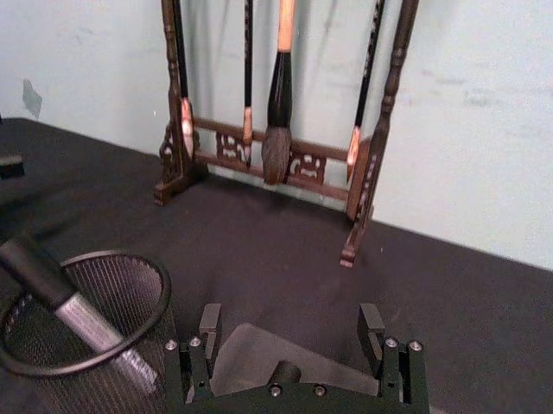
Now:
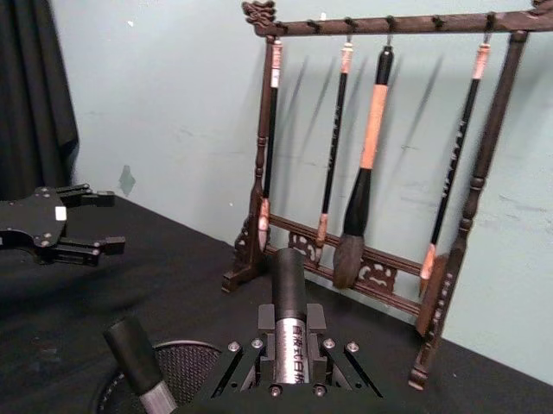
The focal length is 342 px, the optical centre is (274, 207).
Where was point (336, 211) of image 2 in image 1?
[260, 105]
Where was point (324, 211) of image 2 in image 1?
[247, 106]
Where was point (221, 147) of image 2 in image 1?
[130, 45]
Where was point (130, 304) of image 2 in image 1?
[55, 229]
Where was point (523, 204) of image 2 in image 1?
[443, 78]
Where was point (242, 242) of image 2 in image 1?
[168, 151]
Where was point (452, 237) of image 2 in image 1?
[375, 119]
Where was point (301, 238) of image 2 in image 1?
[228, 138]
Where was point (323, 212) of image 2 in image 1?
[246, 107]
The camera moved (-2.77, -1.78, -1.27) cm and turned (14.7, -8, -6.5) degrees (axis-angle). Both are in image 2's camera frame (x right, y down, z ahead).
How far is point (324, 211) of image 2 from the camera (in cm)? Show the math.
Same point in image 1: (247, 106)
Lens distortion: small
With the camera's turn undone = (247, 106) rotated by (-14.7, 8, 6.5) degrees = (301, 197)
Parallax in x = 301 - 324 = -23 px
Pixels from centre = 301 - 274 = 27 px
Depth = (focal length * move right - pixels from centre * move ahead) / parallax = (342 * (-2.77) - 27 * (-1.27)) / (-23) = (-947.34 - (-34.29)) / (-23) = -913.05 / (-23) = 39.7 cm
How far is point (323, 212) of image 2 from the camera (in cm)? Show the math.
Same point in image 1: (246, 107)
Lens distortion: small
With the camera's turn undone = (246, 107) rotated by (-14.7, 8, 6.5) degrees = (300, 198)
Parallax in x = 300 - 323 = -23 px
Pixels from centre = 300 - 274 = 26 px
Depth = (focal length * move right - pixels from centre * move ahead) / parallax = (342 * (-2.77) - 26 * (-1.27)) / (-23) = (-947.34 - (-33.02)) / (-23) = -914.32 / (-23) = 39.8 cm
